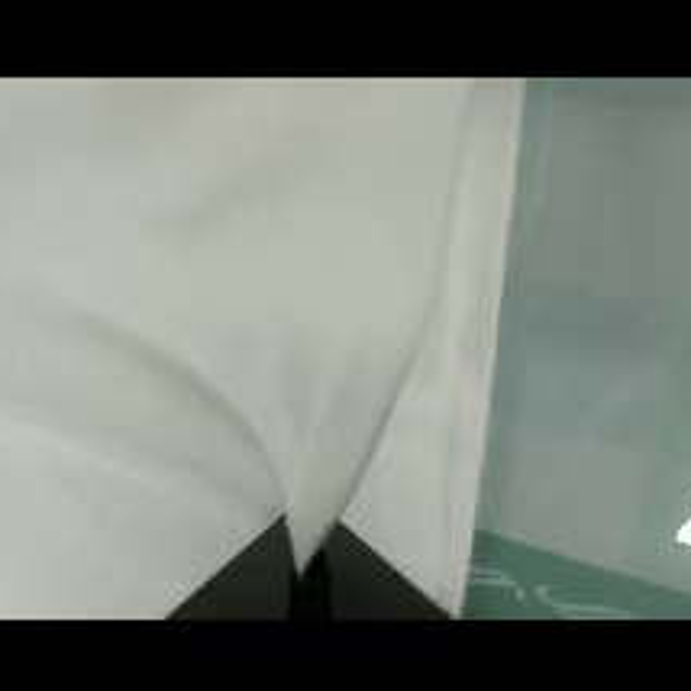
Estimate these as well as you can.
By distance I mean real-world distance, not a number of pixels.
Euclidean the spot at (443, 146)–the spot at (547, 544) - 12.3 centimeters
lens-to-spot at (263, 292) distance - 22.5 centimeters
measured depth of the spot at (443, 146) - 18.4 centimeters
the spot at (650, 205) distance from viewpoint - 17.2 centimeters
